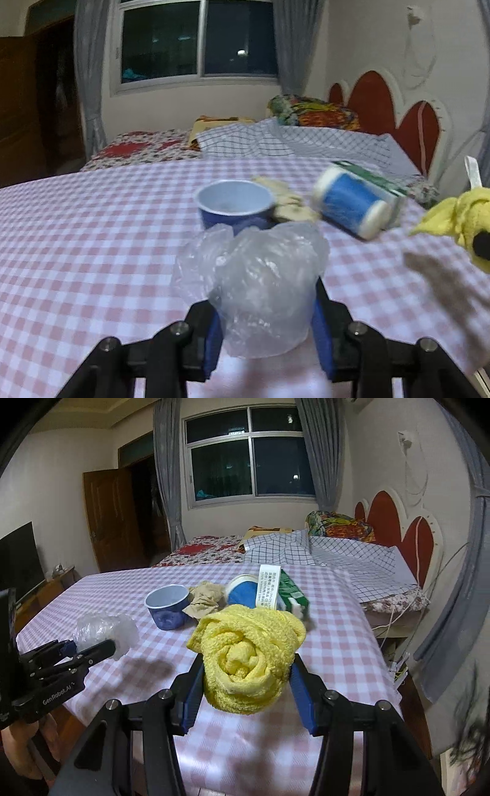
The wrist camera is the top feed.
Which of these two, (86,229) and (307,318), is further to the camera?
(86,229)

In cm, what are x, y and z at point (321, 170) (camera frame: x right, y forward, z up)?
(15.8, 48.4, 6.2)

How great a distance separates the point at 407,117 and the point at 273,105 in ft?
3.530

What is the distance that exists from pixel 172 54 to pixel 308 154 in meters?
1.667

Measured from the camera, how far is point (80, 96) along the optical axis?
5.772ft

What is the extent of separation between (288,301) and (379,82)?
67.86 inches

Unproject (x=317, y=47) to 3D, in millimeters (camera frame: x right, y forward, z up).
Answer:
(685, 2029, 1543)

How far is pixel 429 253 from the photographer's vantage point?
0.242 m

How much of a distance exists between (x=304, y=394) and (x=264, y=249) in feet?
0.350

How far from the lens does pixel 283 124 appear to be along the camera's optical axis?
1723 millimetres

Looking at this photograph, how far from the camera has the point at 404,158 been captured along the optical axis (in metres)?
1.145

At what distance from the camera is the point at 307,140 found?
5.142 ft

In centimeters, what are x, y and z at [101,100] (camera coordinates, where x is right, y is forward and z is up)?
(-141.7, 195.8, 98.5)

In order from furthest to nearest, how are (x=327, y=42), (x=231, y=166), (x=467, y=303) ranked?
1. (x=327, y=42)
2. (x=231, y=166)
3. (x=467, y=303)

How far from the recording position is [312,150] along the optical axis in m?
1.440

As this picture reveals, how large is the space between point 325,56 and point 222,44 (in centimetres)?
103.5

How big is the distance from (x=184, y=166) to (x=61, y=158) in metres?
2.859

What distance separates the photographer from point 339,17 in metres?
1.691

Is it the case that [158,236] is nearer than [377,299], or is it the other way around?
[377,299]

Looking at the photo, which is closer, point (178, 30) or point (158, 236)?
point (158, 236)

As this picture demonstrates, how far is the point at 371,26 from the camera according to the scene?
131.1 cm

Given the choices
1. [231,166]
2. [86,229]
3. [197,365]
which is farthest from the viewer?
[231,166]

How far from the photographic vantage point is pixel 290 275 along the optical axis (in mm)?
106
